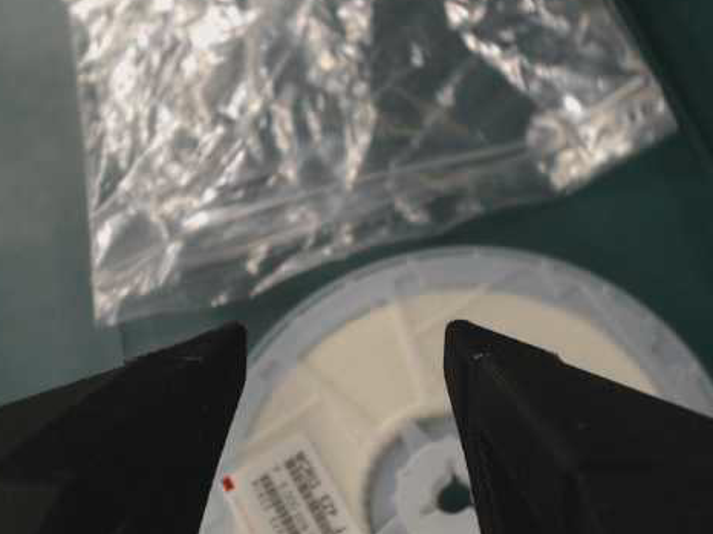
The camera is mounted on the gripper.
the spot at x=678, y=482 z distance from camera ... 8.2 centimeters.
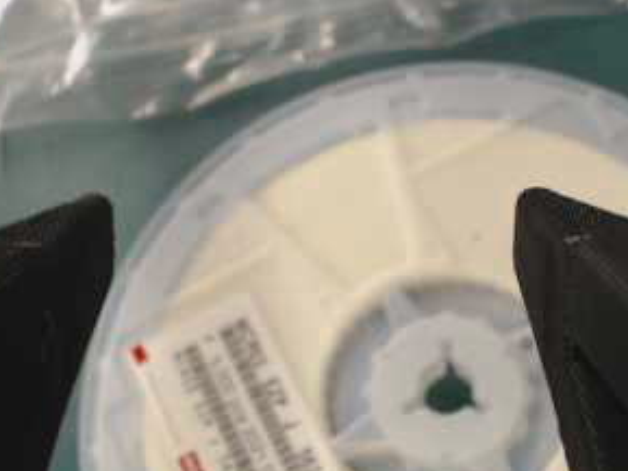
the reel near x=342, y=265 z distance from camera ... 34.0 centimeters.
